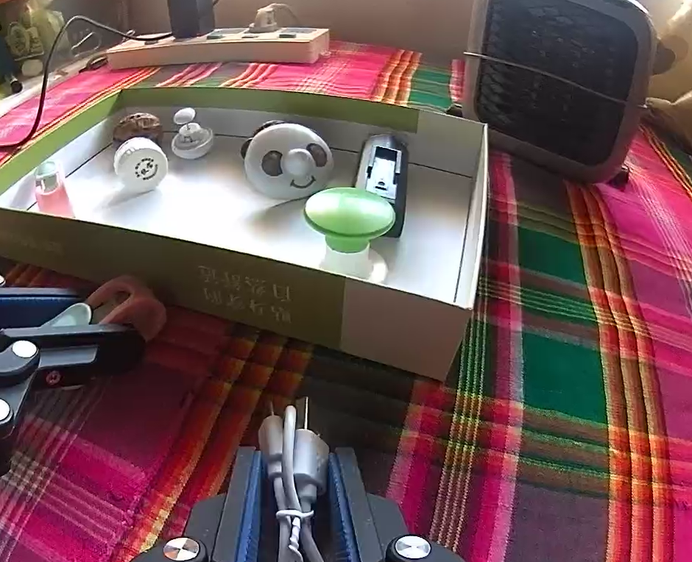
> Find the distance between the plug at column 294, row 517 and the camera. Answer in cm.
9.8 centimeters
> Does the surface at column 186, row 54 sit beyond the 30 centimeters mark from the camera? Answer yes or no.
yes
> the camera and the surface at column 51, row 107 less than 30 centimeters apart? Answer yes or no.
no
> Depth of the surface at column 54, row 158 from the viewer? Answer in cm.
22.6 centimeters
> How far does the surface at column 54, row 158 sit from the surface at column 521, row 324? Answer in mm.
265 millimeters
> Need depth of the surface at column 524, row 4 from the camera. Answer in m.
0.217 meters
